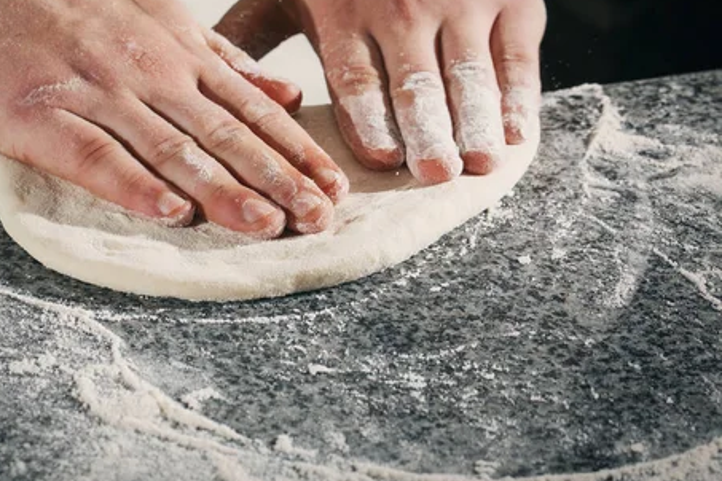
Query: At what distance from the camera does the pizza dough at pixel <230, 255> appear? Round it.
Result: 67 centimeters, roughly.
